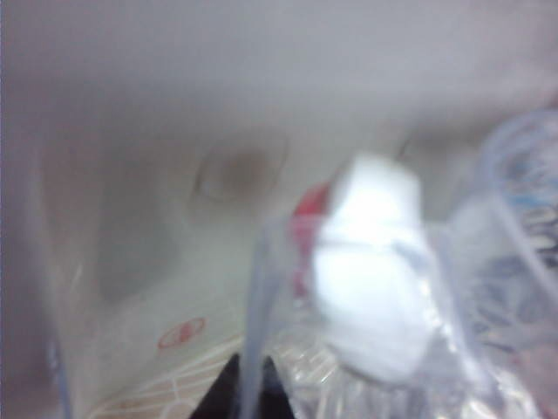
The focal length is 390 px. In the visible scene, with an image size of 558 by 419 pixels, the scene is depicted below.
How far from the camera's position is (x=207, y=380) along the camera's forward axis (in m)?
0.24

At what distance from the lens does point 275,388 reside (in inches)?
3.28

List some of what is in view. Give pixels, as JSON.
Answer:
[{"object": "white tap", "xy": [370, 271]}, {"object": "mug", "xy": [489, 262]}]

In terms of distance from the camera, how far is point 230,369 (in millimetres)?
88
